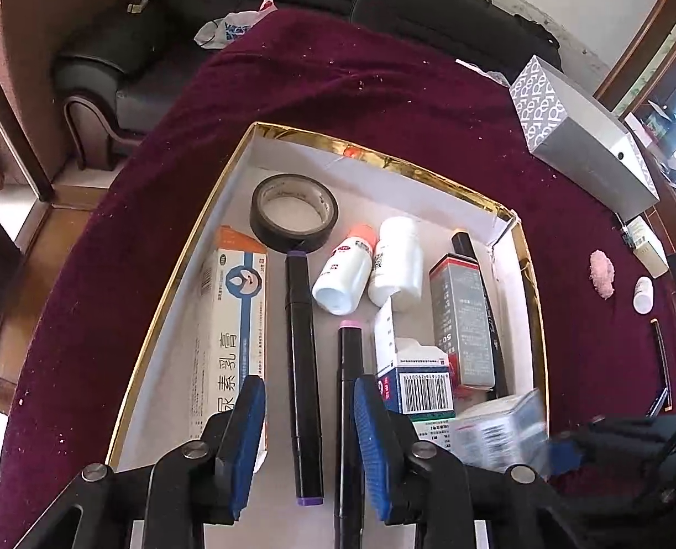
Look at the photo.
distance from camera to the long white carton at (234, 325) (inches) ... 6.6
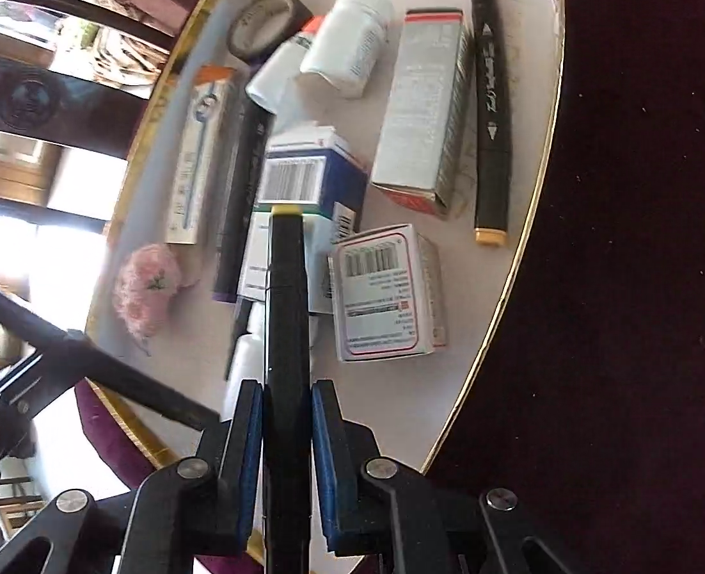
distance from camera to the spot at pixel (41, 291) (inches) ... 76.7
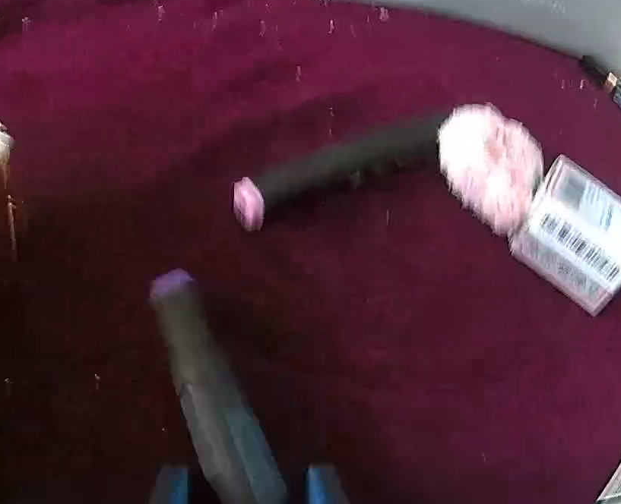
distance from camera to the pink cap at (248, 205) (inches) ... 6.6
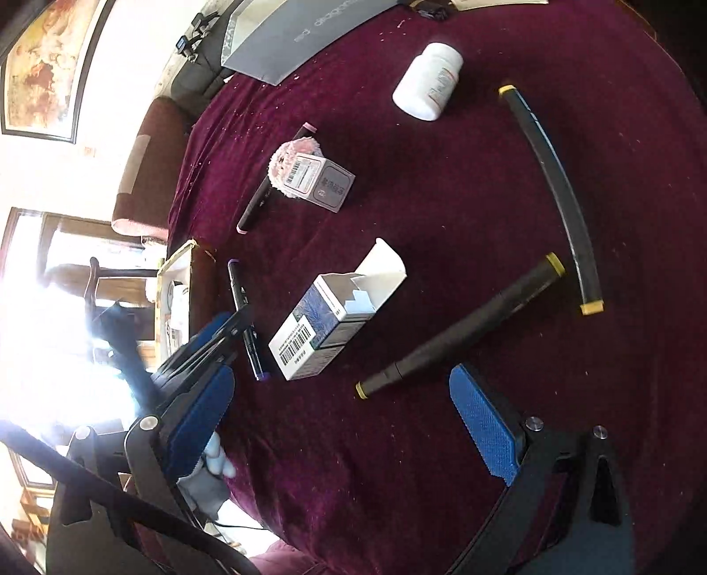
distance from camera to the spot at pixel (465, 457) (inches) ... 5.1
